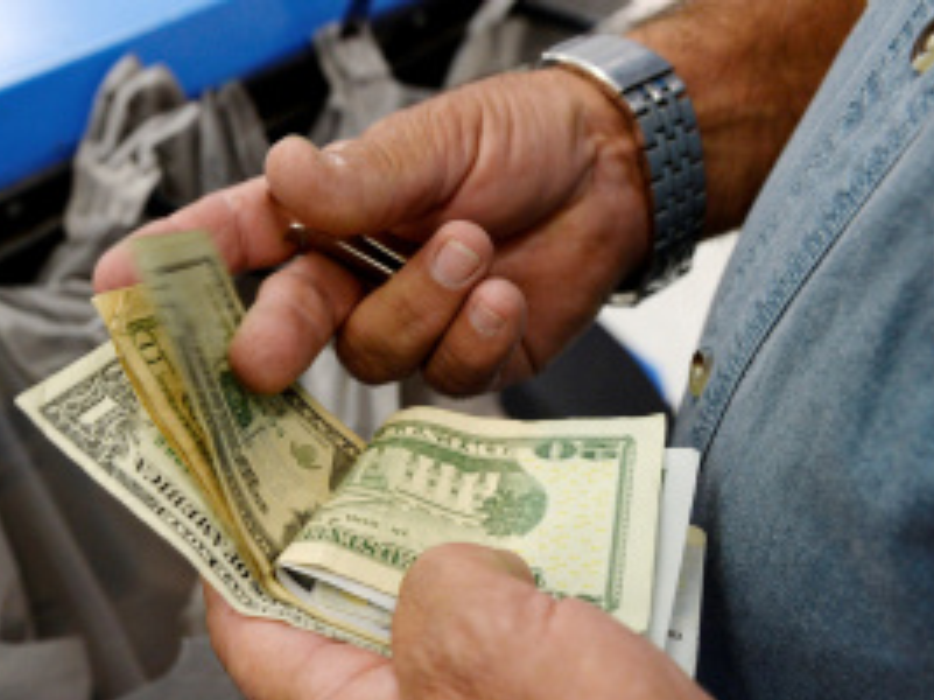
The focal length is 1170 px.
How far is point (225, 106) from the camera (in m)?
0.353
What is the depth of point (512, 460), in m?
0.273
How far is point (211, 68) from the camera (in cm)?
35.3
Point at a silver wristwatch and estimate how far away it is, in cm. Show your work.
Location: (659, 145)
Edges: (617, 36), (687, 271)
Span in pixels = √((687 - 617)² + (271 - 36)²) = 245 px
Physical span ≈ 6.3 cm
Distance from the camera = focal length · physical span / span in pixels = 1170 · 6.3 / 245 = 30.1 cm
